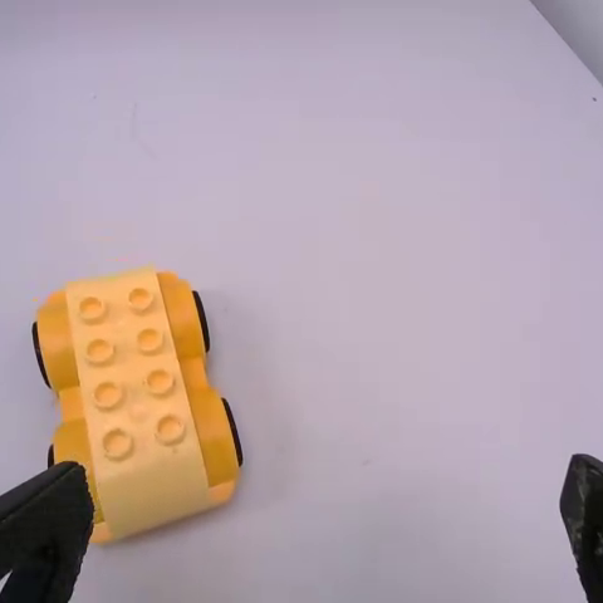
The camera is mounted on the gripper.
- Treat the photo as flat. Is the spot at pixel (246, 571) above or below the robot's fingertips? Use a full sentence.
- In the photo, the spot at pixel (246, 571) is below the robot's fingertips.
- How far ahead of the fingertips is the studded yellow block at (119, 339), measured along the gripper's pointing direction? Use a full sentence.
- Moving straight along its axis, the tool tip reaches the level of the studded yellow block at (119, 339) after 2.9 inches.
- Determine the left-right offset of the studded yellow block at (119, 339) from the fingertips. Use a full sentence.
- The lateral offset of the studded yellow block at (119, 339) from the gripper fingertips is 2.7 inches left.
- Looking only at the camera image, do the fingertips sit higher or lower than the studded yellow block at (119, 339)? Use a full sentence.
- In the camera image, the fingertips appear lower than the studded yellow block at (119, 339).
